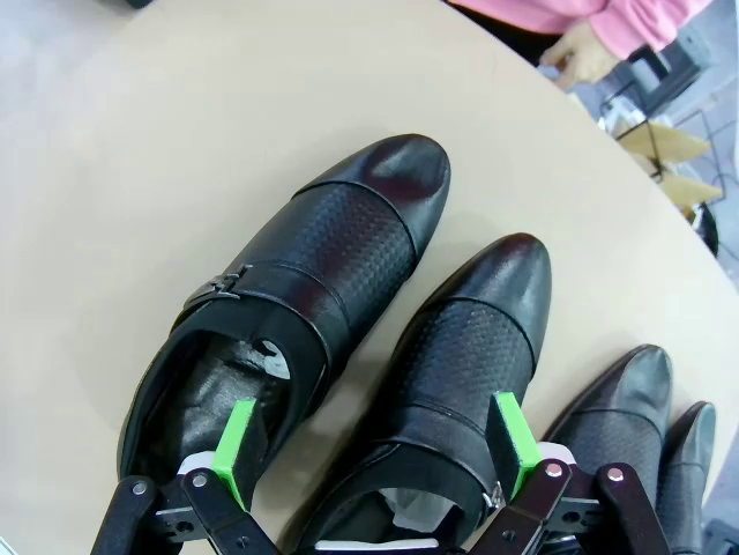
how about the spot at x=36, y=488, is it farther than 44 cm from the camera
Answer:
no
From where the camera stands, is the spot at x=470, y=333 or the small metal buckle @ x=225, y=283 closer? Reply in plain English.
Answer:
It's the small metal buckle @ x=225, y=283.
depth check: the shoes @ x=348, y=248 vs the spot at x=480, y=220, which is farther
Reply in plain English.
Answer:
That's the spot at x=480, y=220.
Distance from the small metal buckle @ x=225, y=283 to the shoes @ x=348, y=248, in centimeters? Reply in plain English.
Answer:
Close to 6 cm.
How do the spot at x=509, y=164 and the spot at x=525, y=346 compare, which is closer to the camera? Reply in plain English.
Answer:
The spot at x=525, y=346 is closer to the camera.
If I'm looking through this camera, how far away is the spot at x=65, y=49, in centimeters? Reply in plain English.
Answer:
Its depth is about 25 cm.
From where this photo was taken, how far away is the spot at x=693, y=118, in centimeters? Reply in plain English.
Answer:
Roughly 143 cm from the viewpoint.
